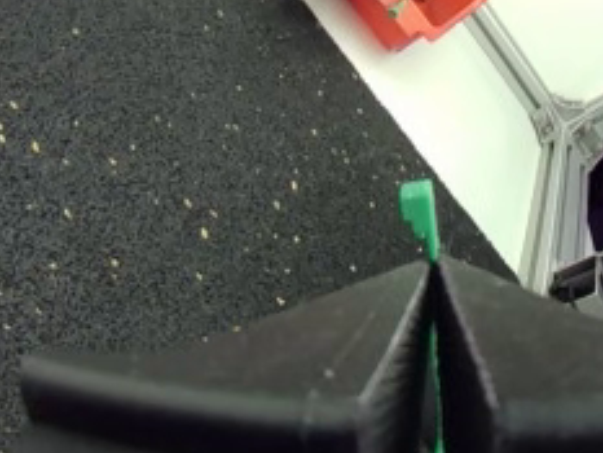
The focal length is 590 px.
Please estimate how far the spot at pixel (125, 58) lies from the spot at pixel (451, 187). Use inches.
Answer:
They're about 14.2 in apart.
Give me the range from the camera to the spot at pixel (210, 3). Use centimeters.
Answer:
Maybe 41.7 cm.
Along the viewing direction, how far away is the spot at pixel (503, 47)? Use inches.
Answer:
About 31.0 in from the camera.
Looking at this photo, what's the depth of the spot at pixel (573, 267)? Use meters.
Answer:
It's roughly 0.562 m from the lens.
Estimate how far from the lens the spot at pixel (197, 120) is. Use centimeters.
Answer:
Somewhere near 37.2 cm.
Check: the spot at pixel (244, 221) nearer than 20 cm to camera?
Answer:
No.
